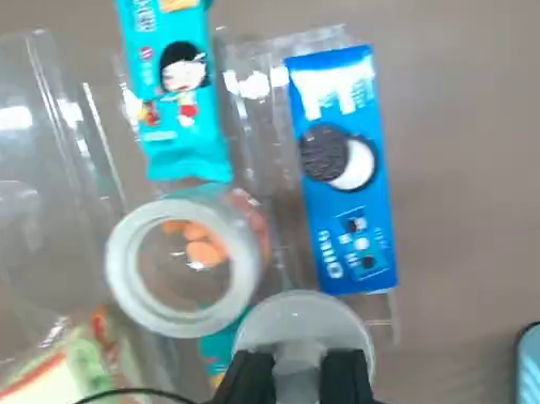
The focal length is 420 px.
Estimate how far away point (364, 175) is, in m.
0.294
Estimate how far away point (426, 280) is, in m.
0.407
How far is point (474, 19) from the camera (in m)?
0.346
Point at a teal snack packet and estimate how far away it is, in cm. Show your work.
Position in the image: (163, 14)
Endpoints: (131, 85), (214, 76)
Span in pixels = √((214 − 131)² + (85 − 76)²) = 83 px
Actual span ≈ 4.8 cm
Depth = focal length × actual span ÷ span in pixels = 420 × 4.8 ÷ 83 = 24.3 cm
